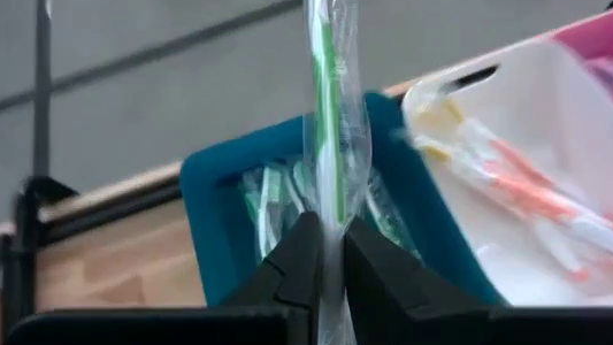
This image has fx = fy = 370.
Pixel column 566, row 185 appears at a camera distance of 29 cm.
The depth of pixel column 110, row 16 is 172 cm.
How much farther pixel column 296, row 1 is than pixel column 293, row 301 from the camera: 156 cm.
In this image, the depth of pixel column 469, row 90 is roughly 31 cm.
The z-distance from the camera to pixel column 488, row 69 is 31 cm.
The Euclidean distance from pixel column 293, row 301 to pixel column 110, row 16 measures 205 cm.
